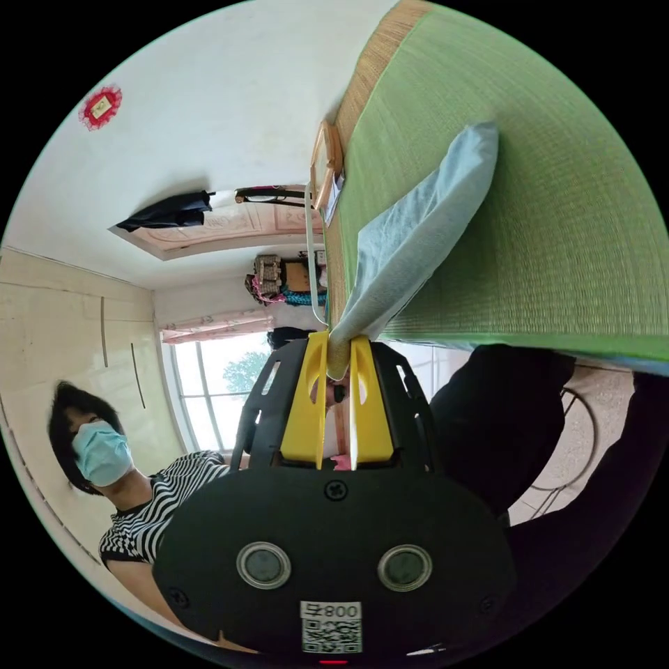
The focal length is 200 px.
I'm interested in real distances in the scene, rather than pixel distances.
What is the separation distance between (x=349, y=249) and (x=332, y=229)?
326 millimetres

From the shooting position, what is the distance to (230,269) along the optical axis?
3043 mm

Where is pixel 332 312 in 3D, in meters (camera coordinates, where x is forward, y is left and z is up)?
(1.163, 0.030, 0.171)

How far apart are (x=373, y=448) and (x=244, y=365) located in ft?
14.137

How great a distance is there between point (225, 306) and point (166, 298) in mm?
1424

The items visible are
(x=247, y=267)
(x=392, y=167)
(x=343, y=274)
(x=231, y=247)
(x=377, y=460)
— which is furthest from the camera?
(x=247, y=267)

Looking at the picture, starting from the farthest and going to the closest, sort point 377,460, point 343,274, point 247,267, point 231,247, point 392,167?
point 247,267 → point 231,247 → point 343,274 → point 392,167 → point 377,460

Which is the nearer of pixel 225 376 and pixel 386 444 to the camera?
pixel 386 444

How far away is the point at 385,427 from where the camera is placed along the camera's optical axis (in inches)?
2.71

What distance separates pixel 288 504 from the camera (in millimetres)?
41

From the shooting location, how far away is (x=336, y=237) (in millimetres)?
969

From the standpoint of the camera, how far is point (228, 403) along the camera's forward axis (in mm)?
3875

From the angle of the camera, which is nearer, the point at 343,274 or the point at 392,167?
the point at 392,167

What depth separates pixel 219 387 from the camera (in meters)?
3.806

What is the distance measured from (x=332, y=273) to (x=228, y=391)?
3.932 m

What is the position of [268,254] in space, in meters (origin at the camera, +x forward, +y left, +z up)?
(2.691, 1.042, 1.312)

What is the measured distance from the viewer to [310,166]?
104.6cm

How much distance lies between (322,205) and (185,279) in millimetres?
3419

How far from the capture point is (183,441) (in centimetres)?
351.7

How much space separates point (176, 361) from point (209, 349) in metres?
0.966

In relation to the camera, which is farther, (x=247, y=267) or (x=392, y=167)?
(x=247, y=267)

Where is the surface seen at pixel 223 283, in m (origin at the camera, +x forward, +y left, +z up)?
(3.347, 2.220, 1.107)

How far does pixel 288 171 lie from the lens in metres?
1.091
